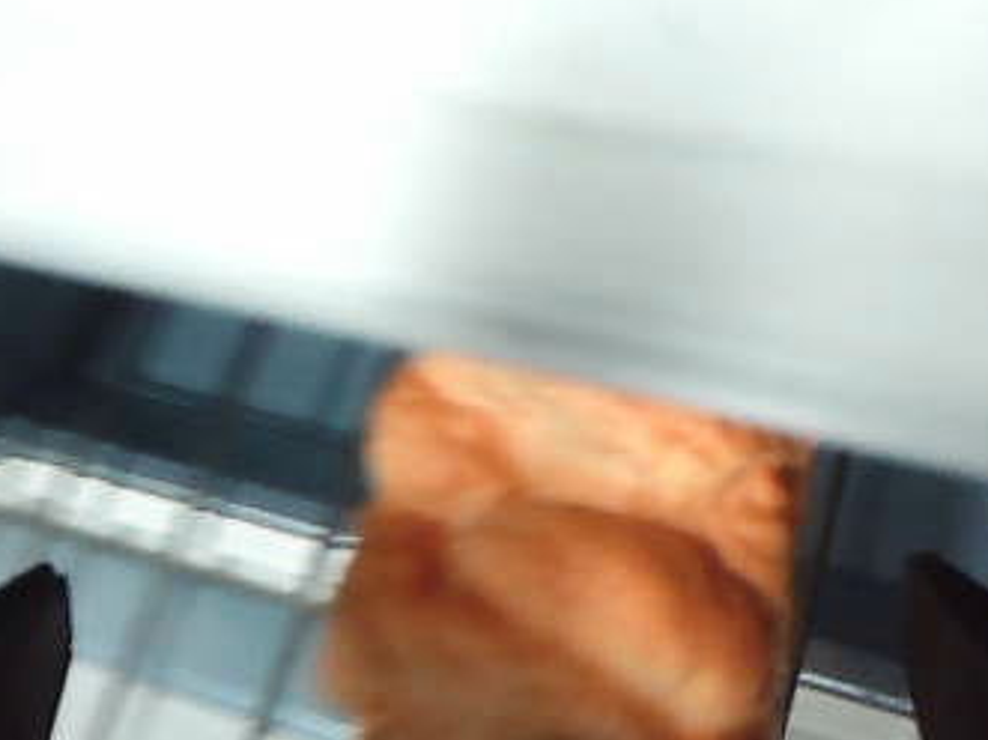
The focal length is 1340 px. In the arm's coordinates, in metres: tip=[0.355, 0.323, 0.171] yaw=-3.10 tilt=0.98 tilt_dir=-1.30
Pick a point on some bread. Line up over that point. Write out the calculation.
Bread: pixel (553, 738)
Going straight down, the gripper lands at: (494, 605)
Error right in the image ≈ 0.012 m
Error up in the image ≈ -0.019 m
Image right, in the arm's axes = (cos(yaw), sin(yaw)) = (cos(-3.10), sin(-3.10)) = (-0.999, -0.042)
Image up, in the arm's axes = (-sin(yaw), cos(yaw)) = (0.042, -0.999)
Move = error right × image right + error up × image up = 0.012 × (-0.999, -0.042) + (-0.019) × (0.042, -0.999) = (-0.013, 0.018) m
Goal = tip + move = (0.355, 0.323) + (-0.013, 0.018) = (0.342, 0.341) m
Length of the move = √((-0.013)² + 0.018²) = 0.022 m
Already lined up (within 0.02 m)? 0.022 ≥ 0.02, so no
